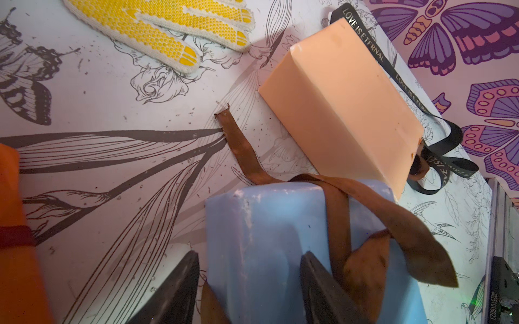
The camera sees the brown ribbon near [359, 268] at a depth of 0.096 meters.
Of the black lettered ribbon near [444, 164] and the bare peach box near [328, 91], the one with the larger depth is the black lettered ribbon.
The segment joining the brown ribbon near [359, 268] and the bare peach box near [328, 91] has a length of 0.135 meters.
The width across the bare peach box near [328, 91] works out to 0.167 meters.
